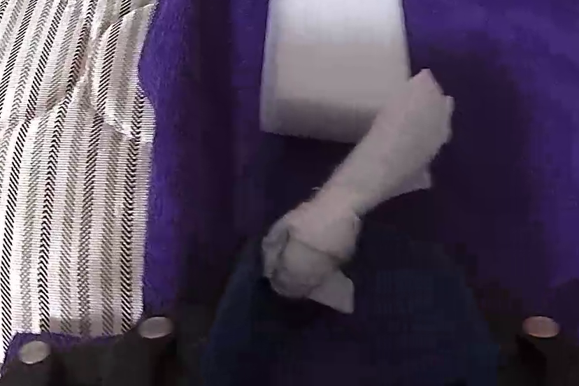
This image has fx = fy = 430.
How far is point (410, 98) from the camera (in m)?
0.142
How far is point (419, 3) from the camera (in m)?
0.214
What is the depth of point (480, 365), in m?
0.075
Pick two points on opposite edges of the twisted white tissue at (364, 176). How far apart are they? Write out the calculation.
True size ≈ 8.6 cm
Edges: (294, 298), (427, 71)
Apparent size = √((427 - 294)² + (298 - 71)²) = 263 px
